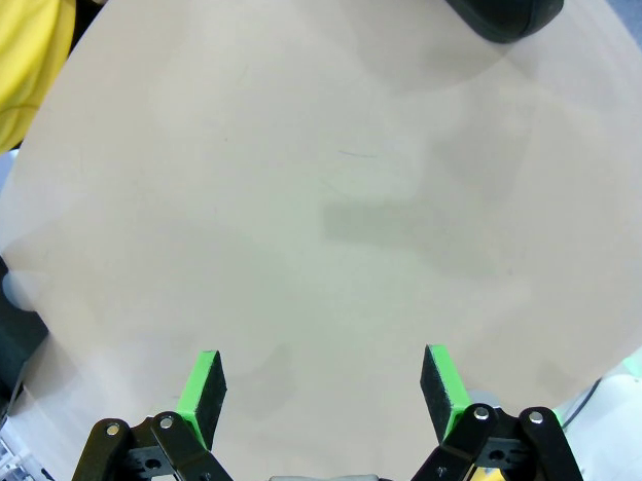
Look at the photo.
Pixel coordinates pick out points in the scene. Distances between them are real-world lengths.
How far is pixel [422, 171] located from pixel [180, 157]? 204 mm
Estimate depth: pixel [444, 252]. 275 mm
What's the distance to pixel [143, 132] from the camera position? 311 mm
